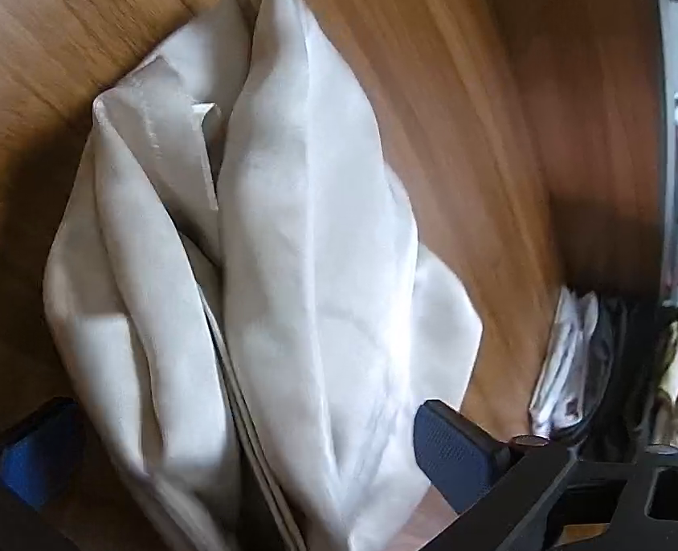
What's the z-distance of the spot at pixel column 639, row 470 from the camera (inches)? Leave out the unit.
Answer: 3.3
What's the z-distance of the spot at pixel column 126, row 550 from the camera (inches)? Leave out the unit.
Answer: 6.5
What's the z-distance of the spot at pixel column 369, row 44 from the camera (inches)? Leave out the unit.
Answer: 10.4
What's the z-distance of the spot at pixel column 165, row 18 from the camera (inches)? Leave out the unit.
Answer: 6.4
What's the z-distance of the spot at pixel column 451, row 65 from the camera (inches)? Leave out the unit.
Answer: 13.8
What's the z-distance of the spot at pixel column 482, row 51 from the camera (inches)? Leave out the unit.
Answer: 15.8
